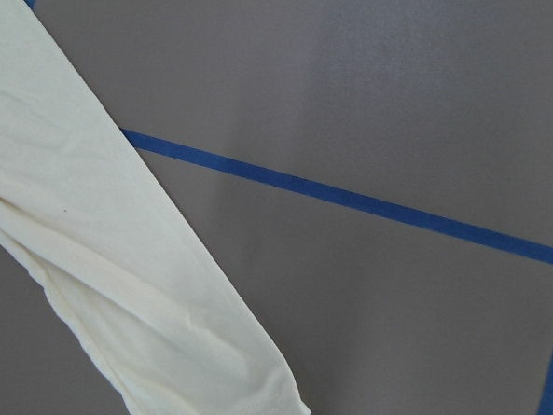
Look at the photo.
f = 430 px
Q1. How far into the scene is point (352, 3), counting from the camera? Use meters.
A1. 0.256

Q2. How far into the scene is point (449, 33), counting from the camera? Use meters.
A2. 0.248

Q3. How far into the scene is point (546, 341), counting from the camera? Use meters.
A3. 0.228

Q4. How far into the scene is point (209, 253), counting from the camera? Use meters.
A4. 0.248

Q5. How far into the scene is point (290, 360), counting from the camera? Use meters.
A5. 0.240

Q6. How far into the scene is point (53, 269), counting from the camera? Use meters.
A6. 0.256

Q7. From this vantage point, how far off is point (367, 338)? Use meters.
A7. 0.237

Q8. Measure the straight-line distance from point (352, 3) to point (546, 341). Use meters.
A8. 0.217

